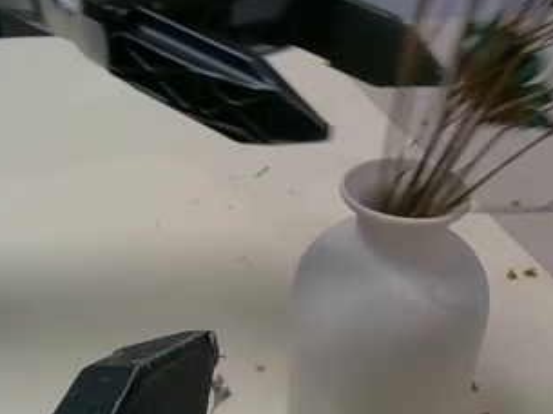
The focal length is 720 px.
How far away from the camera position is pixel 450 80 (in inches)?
8.88

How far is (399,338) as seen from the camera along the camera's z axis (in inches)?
9.53

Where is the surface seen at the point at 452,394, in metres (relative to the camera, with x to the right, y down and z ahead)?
(0.066, 0.071, 0.259)

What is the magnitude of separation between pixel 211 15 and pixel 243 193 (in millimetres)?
266

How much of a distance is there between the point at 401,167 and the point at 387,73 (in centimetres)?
3.8

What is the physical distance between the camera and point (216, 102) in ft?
0.74

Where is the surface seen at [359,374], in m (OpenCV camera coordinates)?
(0.030, 0.060, 0.251)

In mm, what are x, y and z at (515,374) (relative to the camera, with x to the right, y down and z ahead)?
(125, 88, 359)

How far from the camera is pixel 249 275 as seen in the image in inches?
16.84

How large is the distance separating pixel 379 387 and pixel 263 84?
11.4 centimetres

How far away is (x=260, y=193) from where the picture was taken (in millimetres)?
513

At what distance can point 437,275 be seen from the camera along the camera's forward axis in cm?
24.3

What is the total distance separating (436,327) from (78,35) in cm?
16.0

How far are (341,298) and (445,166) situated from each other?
0.06 metres

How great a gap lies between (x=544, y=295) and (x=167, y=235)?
0.24 metres

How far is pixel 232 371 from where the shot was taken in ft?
1.17

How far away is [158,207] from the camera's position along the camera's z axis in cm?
49.1

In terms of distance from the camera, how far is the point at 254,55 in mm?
213
